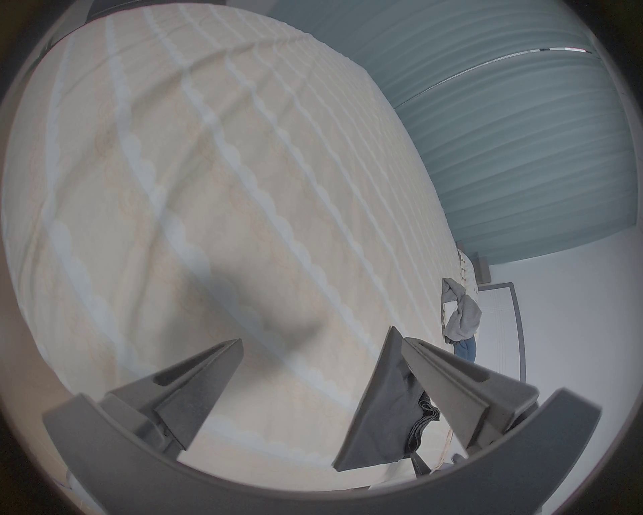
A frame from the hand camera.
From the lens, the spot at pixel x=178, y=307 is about 0.09 meters away.
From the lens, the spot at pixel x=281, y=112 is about 0.18 meters away.
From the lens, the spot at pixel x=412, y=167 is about 0.61 meters away.
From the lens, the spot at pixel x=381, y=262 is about 0.26 meters away.
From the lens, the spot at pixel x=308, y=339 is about 0.15 meters away.
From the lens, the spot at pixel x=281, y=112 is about 0.18 meters away.
